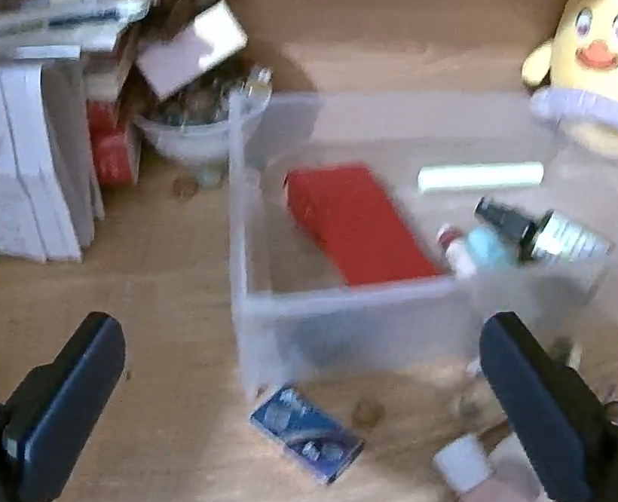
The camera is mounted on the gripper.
[request] How far away from the viewer does the yellow bunny-eared plush at (616, 65) sit?
a. 30.7 cm
b. 52.0 cm
[reply] a
[request] please estimate depth for the dark green spray bottle at (545, 231)
a. 194.0 cm
b. 25.3 cm
c. 98.4 cm
d. 49.9 cm
[reply] b
[request] distance from the yellow bunny-eared plush at (616, 65) to the red box at (356, 223)?
a. 57.5 cm
b. 27.4 cm
c. 120.5 cm
d. 252.6 cm
[reply] b
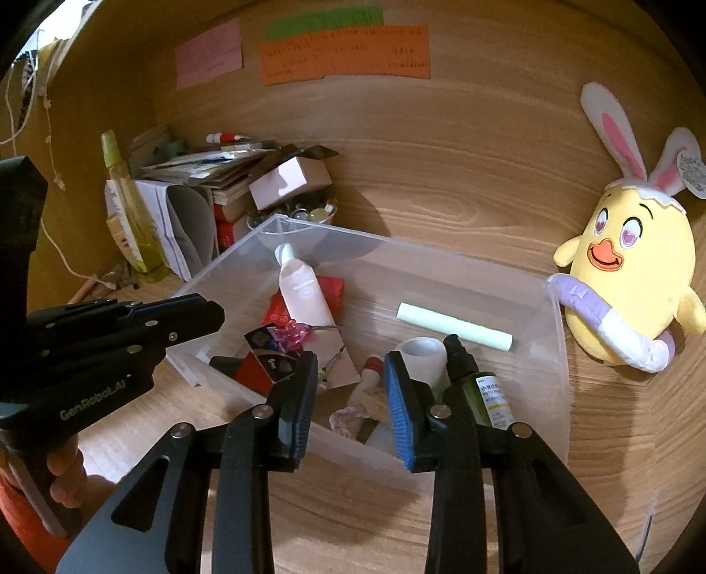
[request] How far away from the viewer does the pink tube at (302, 287) sit?
a. 38.0 cm
b. 22.4 cm
[reply] b
[request] please estimate depth for the yellow-green bottle at (133, 221)
a. 25.6 cm
b. 15.0 cm
[reply] a
[request] distance from the dark green spray bottle at (483, 389) to the pink tube at (302, 287)?
a. 7.3 cm
b. 15.8 cm
[reply] b
